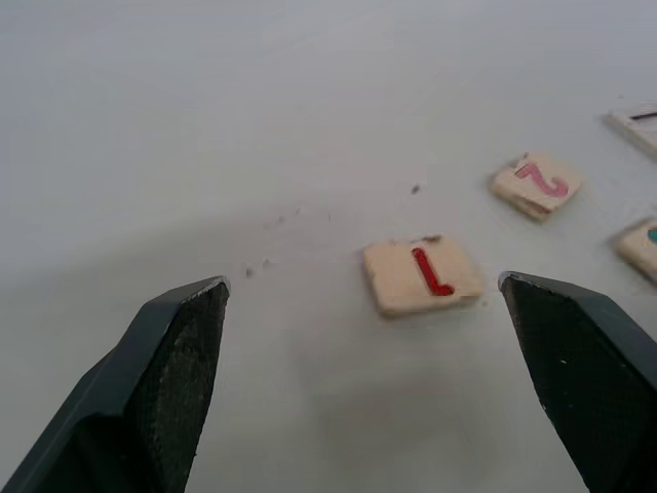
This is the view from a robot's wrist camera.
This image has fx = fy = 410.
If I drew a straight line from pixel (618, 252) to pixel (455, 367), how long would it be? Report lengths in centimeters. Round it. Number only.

9

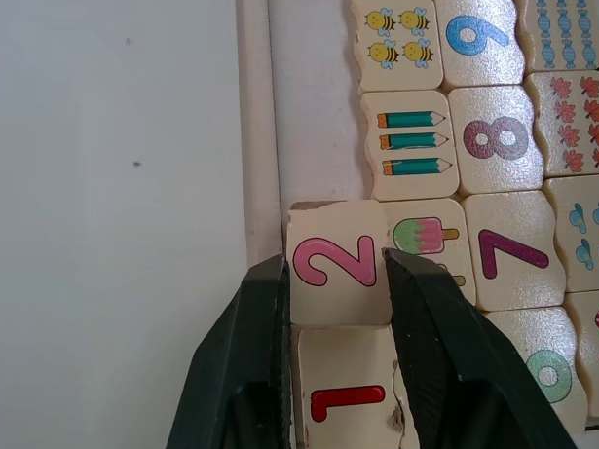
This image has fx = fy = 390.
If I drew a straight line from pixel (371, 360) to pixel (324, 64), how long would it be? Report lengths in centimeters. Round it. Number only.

9

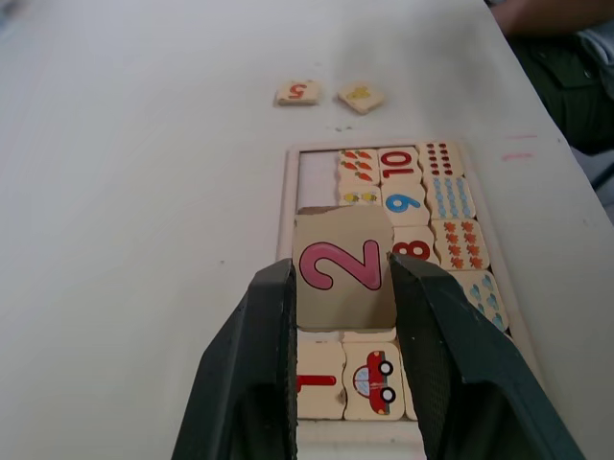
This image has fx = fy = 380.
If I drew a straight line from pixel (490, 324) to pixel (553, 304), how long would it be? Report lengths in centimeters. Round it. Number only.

16

